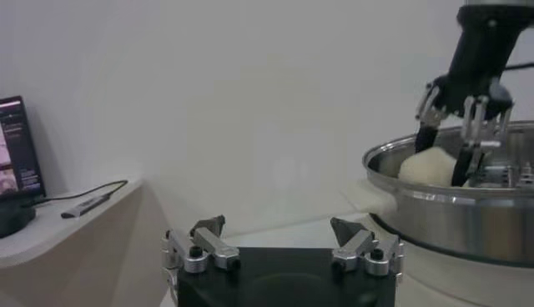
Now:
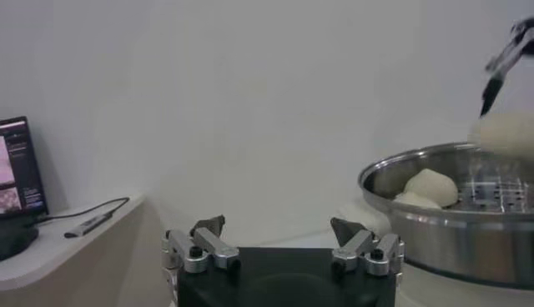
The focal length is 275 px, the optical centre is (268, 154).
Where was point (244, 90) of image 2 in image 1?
[245, 72]
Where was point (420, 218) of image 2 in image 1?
[427, 197]
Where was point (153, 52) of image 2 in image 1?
[152, 30]
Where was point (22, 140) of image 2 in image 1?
[17, 121]
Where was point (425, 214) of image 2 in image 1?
[432, 192]
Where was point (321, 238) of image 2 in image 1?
[321, 224]
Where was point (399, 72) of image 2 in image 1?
[404, 55]
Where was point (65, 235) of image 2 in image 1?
[62, 215]
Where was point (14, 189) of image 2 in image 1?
[11, 171]
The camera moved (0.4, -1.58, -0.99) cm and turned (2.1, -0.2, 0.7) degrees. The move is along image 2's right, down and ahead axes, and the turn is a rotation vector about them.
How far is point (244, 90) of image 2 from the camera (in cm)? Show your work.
In image 1: (245, 72)
Lens distortion: small
Without the rotation = (245, 72) rotated by (-2.1, 0.2, -0.7) degrees = (245, 83)
Parallax in y = 83 - 90 = -7 px, too small to triangulate
Estimated depth ~ 66.7 cm
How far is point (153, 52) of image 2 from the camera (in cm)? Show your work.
In image 1: (152, 30)
Lens distortion: small
Without the rotation = (152, 30) rotated by (-2.1, 0.2, -0.7) degrees = (153, 43)
Parallax in y = 43 - 52 = -9 px, too small to triangulate
Estimated depth ~ 65.4 cm
